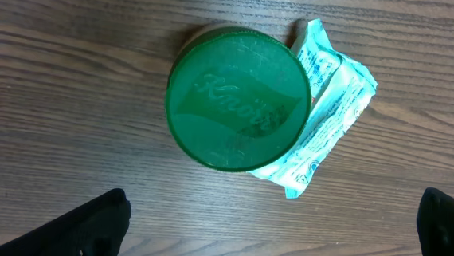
1. Would moving the teal packet located at (342, 80) rightward in the camera view bring it horizontally closer to the green-lidded jar?
No.
2. Project the centers of the teal packet located at (342, 80) and the green-lidded jar onto the image's horizontal axis. Which end of the resulting interval, right or left, comes from the green-lidded jar?
Left.
3. Suppose someone stood far beyond both objects, looking straight back toward the camera. Which would be farther from them, the teal packet located at (342, 80) or the green-lidded jar?
The green-lidded jar.
4. If the camera may only move in a straight line, which of the green-lidded jar or the teal packet located at (342, 80) is the longer trip to bump?
The teal packet.
